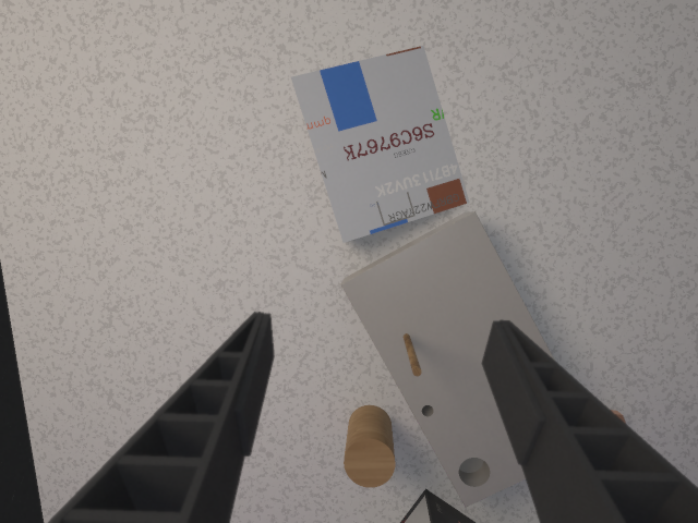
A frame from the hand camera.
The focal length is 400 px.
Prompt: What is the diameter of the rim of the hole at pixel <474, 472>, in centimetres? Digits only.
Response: 1.9

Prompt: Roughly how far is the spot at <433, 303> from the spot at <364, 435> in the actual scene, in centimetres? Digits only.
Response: 8.8

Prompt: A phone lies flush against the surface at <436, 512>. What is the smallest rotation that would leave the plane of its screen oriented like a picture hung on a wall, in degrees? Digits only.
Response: 0

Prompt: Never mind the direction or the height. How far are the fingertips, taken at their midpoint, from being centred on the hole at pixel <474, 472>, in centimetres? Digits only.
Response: 13.2

